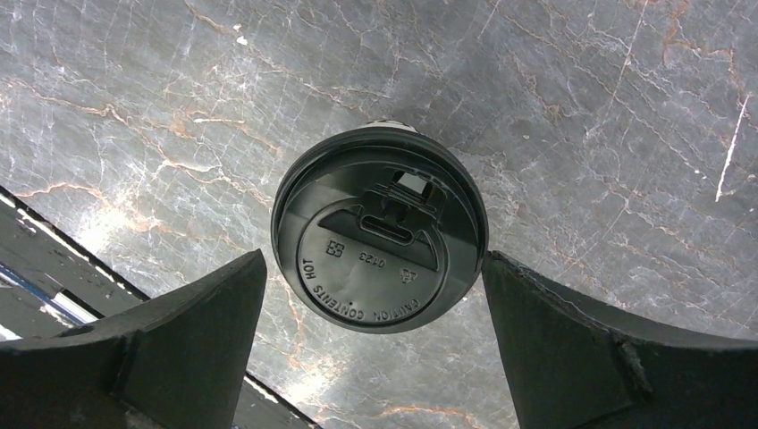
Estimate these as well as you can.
Exceeds 0.17 metres in width: the black lid? Reply YES or NO.
NO

